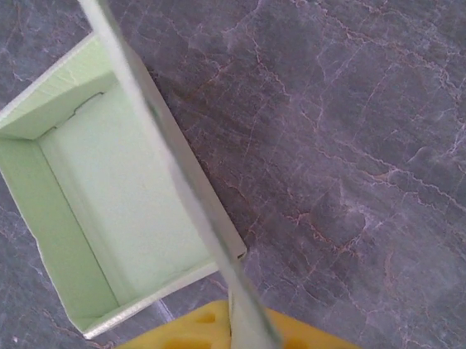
Is the breadth of the paper box at (95, 194) smaller than 6 cm?
A) No B) Yes
-> A)
please estimate depth for the paper box at (95, 194)
A) 49 cm B) 23 cm
-> B)
